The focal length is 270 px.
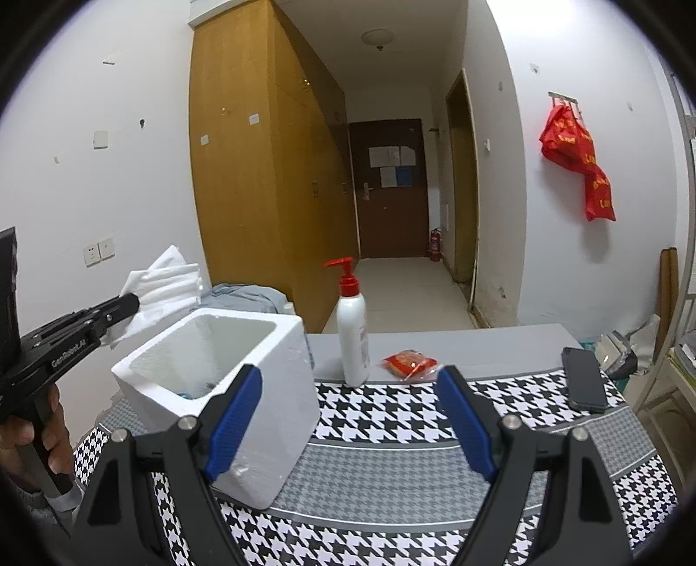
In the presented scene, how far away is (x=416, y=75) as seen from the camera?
96.23 inches

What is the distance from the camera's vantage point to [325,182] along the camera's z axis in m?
2.238

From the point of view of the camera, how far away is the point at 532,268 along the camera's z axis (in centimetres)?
111.7

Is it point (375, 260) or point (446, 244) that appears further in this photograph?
point (375, 260)

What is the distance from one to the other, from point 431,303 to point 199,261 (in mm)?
1952

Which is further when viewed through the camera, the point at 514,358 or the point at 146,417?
the point at 514,358

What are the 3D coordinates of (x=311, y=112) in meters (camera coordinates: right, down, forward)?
(-0.300, -1.497, 1.787)

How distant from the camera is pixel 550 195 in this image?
3.137ft

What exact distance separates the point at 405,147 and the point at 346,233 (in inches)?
61.79

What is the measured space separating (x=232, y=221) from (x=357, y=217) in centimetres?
259.8

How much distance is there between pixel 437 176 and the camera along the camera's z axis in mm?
3338

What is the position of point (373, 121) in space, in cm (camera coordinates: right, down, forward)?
(36.1, -248.0, 318.6)

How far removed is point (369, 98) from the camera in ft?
9.998

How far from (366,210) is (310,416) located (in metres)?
3.687

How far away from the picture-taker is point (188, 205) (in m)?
1.351

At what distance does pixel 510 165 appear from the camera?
1105 millimetres

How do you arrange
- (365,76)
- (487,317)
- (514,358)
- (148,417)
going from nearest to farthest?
(148,417) < (514,358) < (487,317) < (365,76)

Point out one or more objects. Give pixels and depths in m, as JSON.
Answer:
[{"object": "foam box", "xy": [278, 418], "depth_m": 0.241}]
